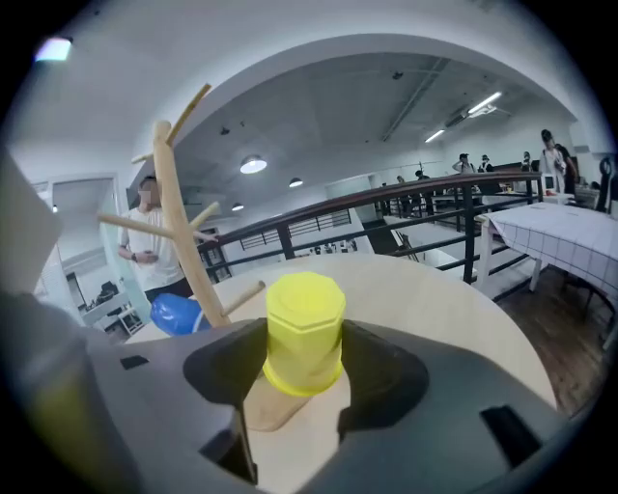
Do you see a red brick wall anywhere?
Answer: nope
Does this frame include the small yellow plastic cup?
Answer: yep
